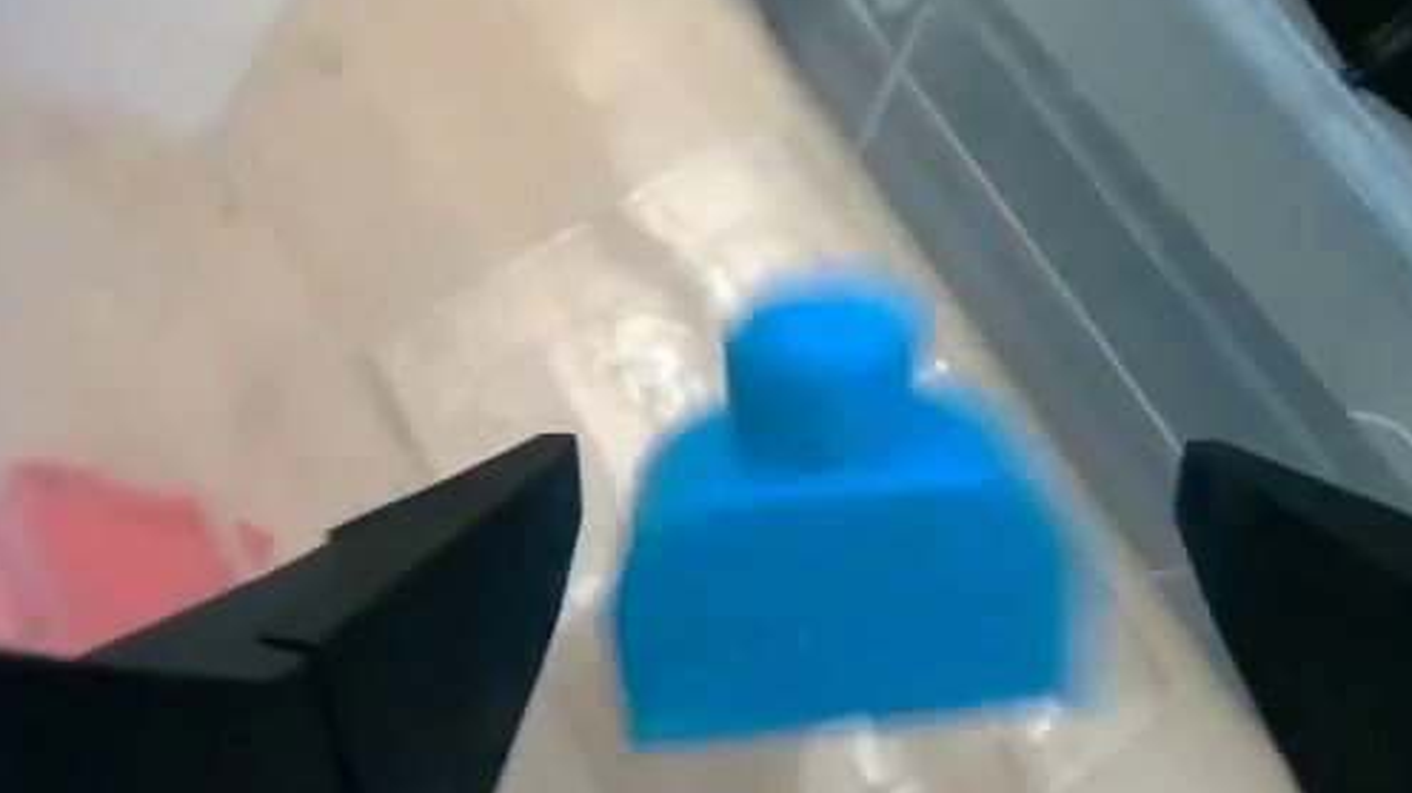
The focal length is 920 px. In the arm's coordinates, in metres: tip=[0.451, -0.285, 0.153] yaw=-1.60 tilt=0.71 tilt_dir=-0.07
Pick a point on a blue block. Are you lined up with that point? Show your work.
Blue block: at (842, 534)
Going straight down, the gripper lands at: (894, 468)
Offset right in the image: about -0.006 m
Offset up in the image: about -0.007 m
Image right, in the arm's axes = (cos(yaw), sin(yaw)) = (cos(-1.60), sin(-1.60)) = (-0.029, -1.000)
Image up, in the arm's axes = (-sin(yaw), cos(yaw)) = (1.000, -0.029)
Move = offset right * image right + offset up * image up = -0.006 * (-0.029, -1.000) + (-0.007) * (1.000, -0.029) = (-0.007, 0.006) m
New position = tip + move = (0.451, -0.285) + (-0.007, 0.006) = (0.444, -0.279) m
Length of the move = sqrt((-0.007)^2 + 0.006^2) = 0.009 m
Lined up (within 0.02 m)? 0.009 < 0.02, so yes
